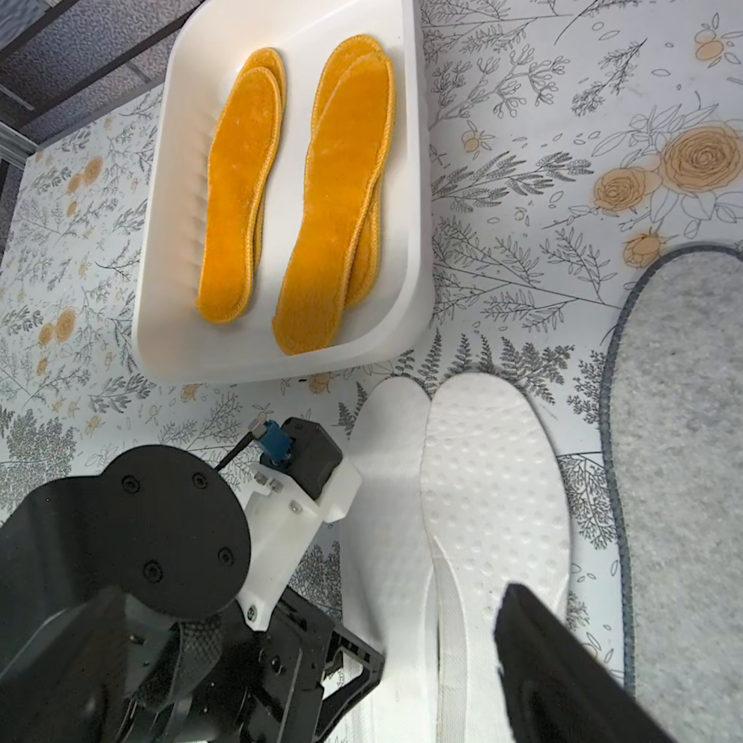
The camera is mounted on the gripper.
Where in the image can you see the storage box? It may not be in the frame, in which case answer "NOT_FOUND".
x=410, y=108
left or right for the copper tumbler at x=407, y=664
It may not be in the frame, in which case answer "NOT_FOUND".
NOT_FOUND
